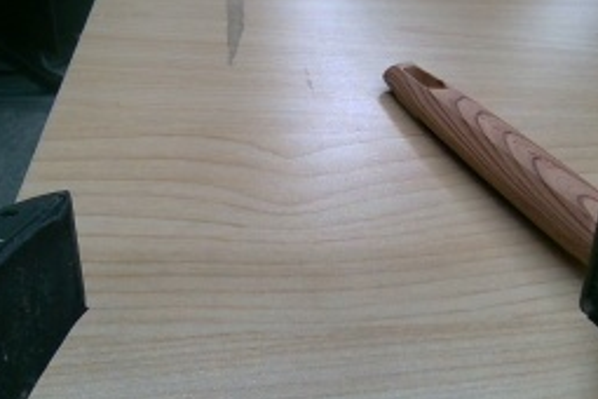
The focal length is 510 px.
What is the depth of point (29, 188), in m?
0.167
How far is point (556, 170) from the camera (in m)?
0.162
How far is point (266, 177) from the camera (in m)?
0.179
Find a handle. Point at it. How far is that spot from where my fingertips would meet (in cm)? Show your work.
Where the fingertips would meet: at (324, 210), depth ≈ 11.2 cm
Handle: at (547, 191), depth ≈ 15.8 cm
Ahead = object depth - fingertip depth = 15.8 - 11.2 = 4.6 cm
Right of the fingertips ≈ 7.4 cm
Down from the fingertips ≈ -0.5 cm
Total distance = √(ahead² + right² + down²) = √(4.6² + 7.4² + (-0.5)²) = 8.7 cm
